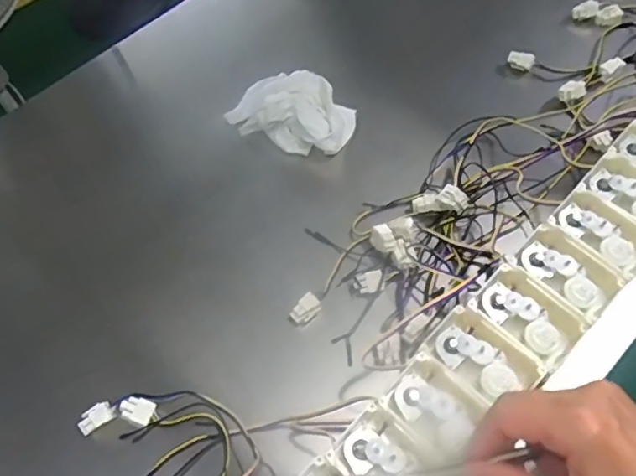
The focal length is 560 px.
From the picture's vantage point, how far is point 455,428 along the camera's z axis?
0.396m

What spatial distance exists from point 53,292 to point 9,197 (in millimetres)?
187

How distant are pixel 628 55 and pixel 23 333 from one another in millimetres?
1143

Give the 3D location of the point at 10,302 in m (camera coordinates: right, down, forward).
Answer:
(-0.593, 0.124, 1.074)

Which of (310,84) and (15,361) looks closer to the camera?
(310,84)

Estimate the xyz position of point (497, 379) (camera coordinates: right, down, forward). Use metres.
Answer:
(0.130, 0.103, 0.405)

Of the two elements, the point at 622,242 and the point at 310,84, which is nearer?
the point at 622,242

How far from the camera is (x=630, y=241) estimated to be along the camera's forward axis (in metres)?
0.463

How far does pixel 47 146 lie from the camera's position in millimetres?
992

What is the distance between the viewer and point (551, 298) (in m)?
0.431

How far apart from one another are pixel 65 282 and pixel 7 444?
11.73 inches

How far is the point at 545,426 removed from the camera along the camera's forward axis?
283 mm

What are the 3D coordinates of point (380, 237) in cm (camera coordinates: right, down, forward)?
(7.0, 0.0, 62.3)

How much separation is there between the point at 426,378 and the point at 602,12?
2.231 feet

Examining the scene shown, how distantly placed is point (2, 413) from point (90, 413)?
610 mm

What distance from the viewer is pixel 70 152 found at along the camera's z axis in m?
0.999

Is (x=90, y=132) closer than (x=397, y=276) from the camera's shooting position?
No

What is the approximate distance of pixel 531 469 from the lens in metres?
0.322

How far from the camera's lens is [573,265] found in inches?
17.48

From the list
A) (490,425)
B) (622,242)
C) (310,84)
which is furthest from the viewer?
(310,84)

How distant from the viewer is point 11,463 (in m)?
0.964

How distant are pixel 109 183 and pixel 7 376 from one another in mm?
415

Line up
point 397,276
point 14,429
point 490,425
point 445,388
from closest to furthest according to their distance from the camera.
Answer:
point 490,425 → point 445,388 → point 397,276 → point 14,429
